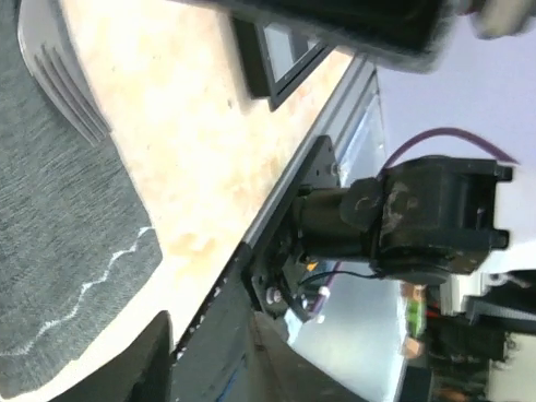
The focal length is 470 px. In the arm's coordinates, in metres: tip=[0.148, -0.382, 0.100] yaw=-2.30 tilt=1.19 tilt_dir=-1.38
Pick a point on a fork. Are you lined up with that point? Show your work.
Fork: at (49, 54)
Going straight down, the gripper lands at: (79, 309)
Offset right in the picture ≈ -0.009 m
Offset up in the picture ≈ 0.095 m
Picture right, in the arm's axes = (cos(yaw), sin(yaw)) = (cos(-2.30), sin(-2.30)) = (-0.666, -0.746)
Picture up, in the arm's axes = (-sin(yaw), cos(yaw)) = (0.746, -0.666)
Move = offset right × picture right + offset up × picture up = -0.009 × (-0.666, -0.746) + 0.095 × (0.746, -0.666) = (0.077, -0.057) m
New position = tip + move = (0.148, -0.382) + (0.077, -0.057) = (0.225, -0.439) m
Length of the move = √(0.077² + (-0.057)²) = 0.096 m
Lined up (within 0.02 m)? 0.096 ≥ 0.02, so no
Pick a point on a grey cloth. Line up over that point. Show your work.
Grey cloth: at (23, 197)
Going straight down, the gripper lands at: (79, 309)
Offset right in the picture ≈ -0.024 m
Offset up in the picture ≈ 0.040 m
Picture right, in the arm's axes = (cos(yaw), sin(yaw)) = (cos(-2.30), sin(-2.30)) = (-0.666, -0.746)
Picture up, in the arm's axes = (-sin(yaw), cos(yaw)) = (0.746, -0.666)
Move = offset right × picture right + offset up × picture up = -0.024 × (-0.666, -0.746) + 0.040 × (0.746, -0.666) = (0.046, -0.009) m
New position = tip + move = (0.148, -0.382) + (0.046, -0.009) = (0.194, -0.391) m
Length of the move = √(0.046² + (-0.009)²) = 0.047 m
Already lined up (within 0.02 m)? 0.047 ≥ 0.02, so no
